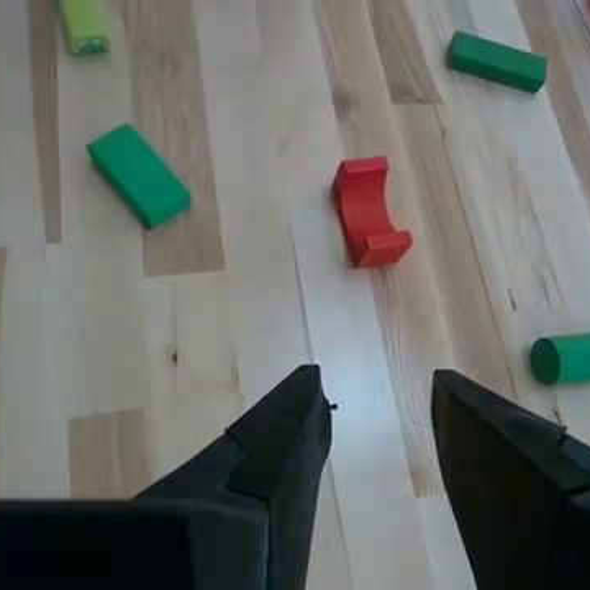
If a robot mixed up left and right and fetched what it thought was the left one of the orange-red block seen at (377, 245) and the green block seen at (136, 172) in this image, which would it bring, the orange-red block seen at (377, 245) or the green block seen at (136, 172)?
the orange-red block

If the gripper moved sideways into the green block seen at (136, 172), which side of the gripper, right or left, would lead into the contact, as the camera sees it?
left

